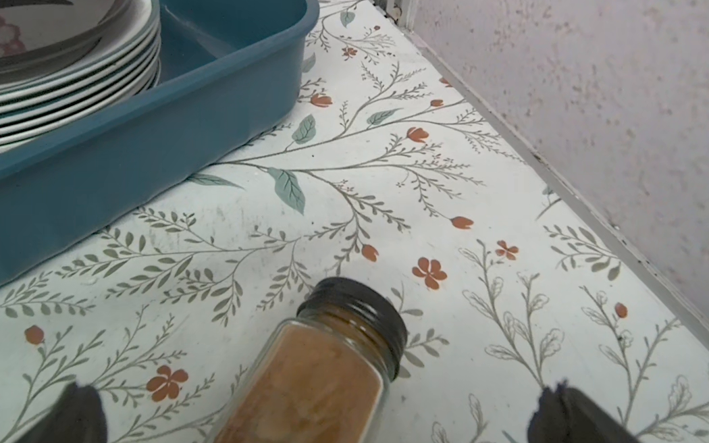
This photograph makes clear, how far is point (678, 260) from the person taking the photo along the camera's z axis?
29.9 cm

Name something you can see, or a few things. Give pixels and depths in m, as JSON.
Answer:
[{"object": "spice jar", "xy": [303, 435], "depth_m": 0.141}]

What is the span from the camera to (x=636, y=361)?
0.22 m

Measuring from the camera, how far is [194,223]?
0.24 m

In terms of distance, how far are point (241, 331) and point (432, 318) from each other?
8.7cm

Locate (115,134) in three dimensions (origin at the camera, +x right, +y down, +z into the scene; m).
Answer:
(-0.104, -0.036, 0.188)

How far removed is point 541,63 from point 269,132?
0.22m

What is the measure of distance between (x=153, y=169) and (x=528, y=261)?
0.649ft

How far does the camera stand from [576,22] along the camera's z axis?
318 mm

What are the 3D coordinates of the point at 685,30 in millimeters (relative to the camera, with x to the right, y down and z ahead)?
(188, -103, 257)

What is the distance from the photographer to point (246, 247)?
23.5 centimetres

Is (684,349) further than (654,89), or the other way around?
(654,89)

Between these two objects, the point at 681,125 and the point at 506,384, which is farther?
the point at 681,125

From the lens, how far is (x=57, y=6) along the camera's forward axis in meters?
0.26

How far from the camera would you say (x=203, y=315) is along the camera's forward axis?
0.21 metres

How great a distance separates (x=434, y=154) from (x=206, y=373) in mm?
181

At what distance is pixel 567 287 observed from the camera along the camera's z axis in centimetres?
23.8

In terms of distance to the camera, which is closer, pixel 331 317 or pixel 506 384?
pixel 331 317
